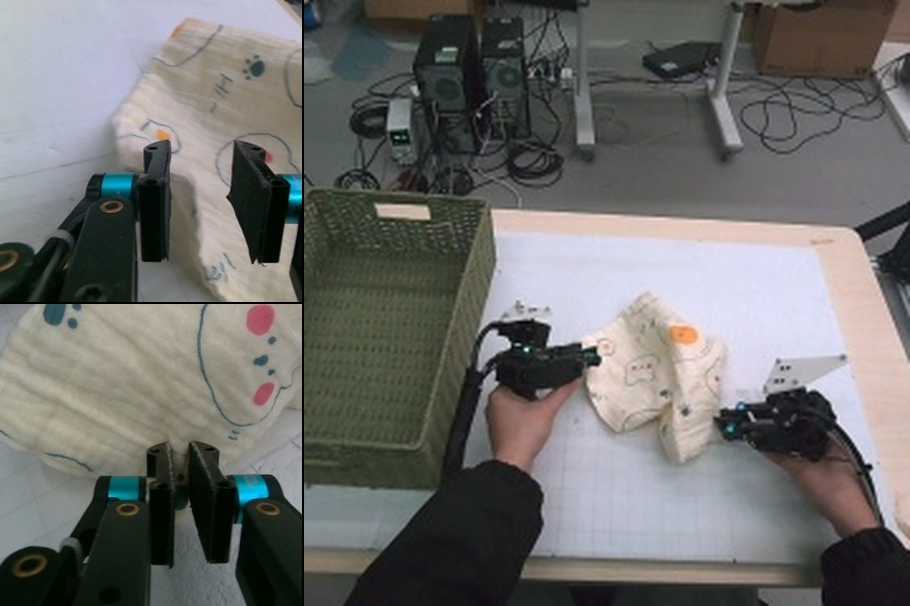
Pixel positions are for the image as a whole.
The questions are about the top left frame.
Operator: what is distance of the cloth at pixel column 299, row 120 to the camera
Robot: Approximately 6.5 inches.
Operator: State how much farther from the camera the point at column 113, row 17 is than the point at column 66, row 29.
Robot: Just about 1.2 inches.
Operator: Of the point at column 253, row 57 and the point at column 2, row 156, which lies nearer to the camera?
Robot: The closer one is the point at column 2, row 156.
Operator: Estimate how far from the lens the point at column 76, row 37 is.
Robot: I'd say 7.8 inches.
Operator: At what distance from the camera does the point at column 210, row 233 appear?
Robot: The camera is 5.4 inches from the point at column 210, row 233.
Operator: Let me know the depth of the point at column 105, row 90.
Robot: Approximately 7.1 inches.
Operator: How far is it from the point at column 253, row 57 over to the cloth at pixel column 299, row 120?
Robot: Best guess: 2.0 inches.
